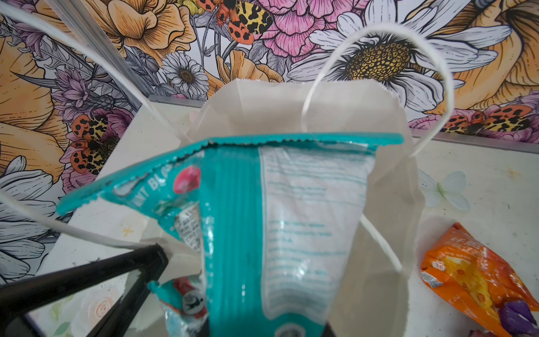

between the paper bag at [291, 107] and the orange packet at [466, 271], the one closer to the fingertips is the paper bag.
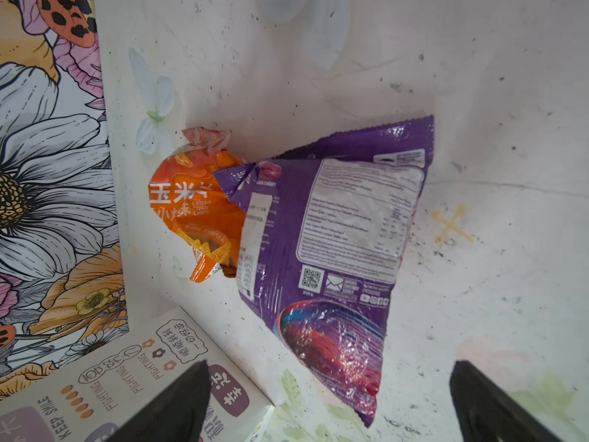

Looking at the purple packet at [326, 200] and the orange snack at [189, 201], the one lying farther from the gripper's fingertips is the orange snack.
